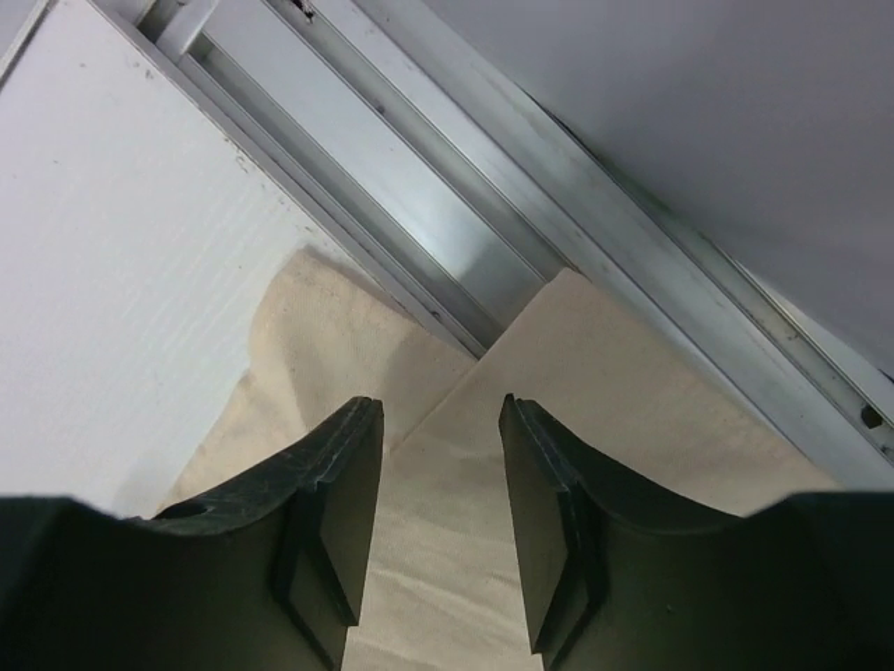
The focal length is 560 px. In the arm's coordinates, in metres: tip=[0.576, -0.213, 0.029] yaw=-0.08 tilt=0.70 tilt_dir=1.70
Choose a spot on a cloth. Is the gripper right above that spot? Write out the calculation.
Cloth: pixel (442, 600)
Spot straight below the gripper: (442, 394)
Gap right in the image ≈ 0.000 m
Gap up in the image ≈ -0.070 m
Image right, in the arm's axes = (cos(yaw), sin(yaw)) = (cos(-0.08), sin(-0.08)) = (0.997, -0.080)
Image up, in the arm's axes = (-sin(yaw), cos(yaw)) = (0.080, 0.997)
Move = gap right × image right + gap up × image up = 0.000 × (0.997, -0.080) + (-0.070) × (0.080, 0.997) = (-0.006, -0.070) m
New position = tip + move = (0.576, -0.213) + (-0.006, -0.070) = (0.570, -0.283) m
Distance to move = √((-0.006)² + (-0.070)²) = 0.070 m
Lined up (within 0.02 m)? 0.070 ≥ 0.02, so no
